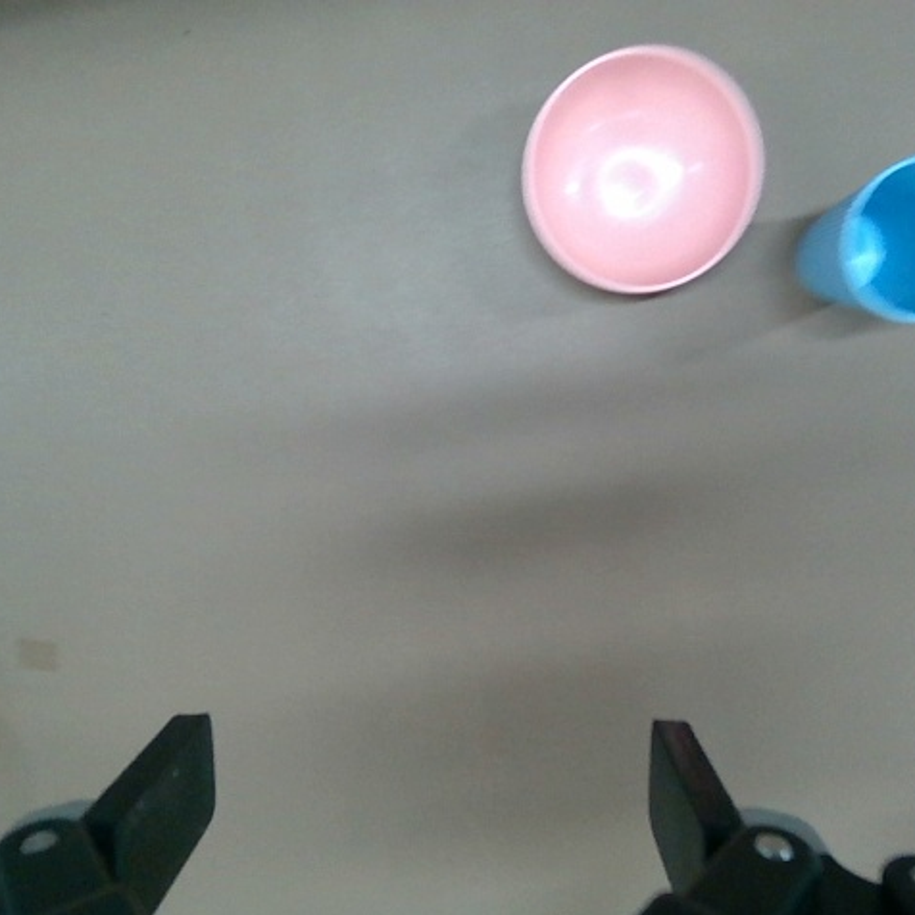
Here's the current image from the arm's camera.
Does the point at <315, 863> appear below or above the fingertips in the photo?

below

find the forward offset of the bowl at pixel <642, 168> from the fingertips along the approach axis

32.8 cm

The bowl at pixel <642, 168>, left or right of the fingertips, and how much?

right by 11.2 cm

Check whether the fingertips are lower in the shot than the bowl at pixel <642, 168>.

yes

